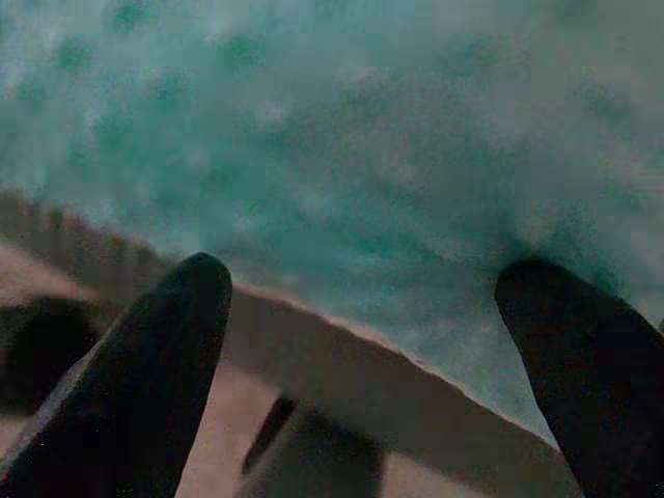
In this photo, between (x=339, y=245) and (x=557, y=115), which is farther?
(x=339, y=245)

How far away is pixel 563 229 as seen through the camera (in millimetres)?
83

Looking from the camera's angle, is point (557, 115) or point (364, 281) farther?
point (364, 281)

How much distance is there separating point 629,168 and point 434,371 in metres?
0.07

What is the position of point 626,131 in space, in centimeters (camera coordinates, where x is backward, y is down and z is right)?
(-7.1, -1.9, 5.0)

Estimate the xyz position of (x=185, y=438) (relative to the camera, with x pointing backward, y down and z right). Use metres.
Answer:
(-0.071, 0.033, -0.025)

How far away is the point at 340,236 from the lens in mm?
94

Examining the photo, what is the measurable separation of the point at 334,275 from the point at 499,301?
1.51 inches

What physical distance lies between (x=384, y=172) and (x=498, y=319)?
1.92 inches

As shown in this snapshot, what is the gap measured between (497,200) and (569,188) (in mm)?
13

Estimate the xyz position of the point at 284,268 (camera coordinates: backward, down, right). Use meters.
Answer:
(-0.107, 0.006, -0.012)

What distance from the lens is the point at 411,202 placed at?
85 millimetres

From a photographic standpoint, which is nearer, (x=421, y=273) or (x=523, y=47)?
(x=523, y=47)

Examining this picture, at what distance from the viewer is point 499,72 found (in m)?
0.07

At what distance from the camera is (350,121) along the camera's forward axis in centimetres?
7.8

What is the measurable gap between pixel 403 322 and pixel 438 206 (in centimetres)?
3.7

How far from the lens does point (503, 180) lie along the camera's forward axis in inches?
3.08

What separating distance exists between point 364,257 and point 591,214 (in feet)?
0.15

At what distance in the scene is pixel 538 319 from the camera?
3.15 inches

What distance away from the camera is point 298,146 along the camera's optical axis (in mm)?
84

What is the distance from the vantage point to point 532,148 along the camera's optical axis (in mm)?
74
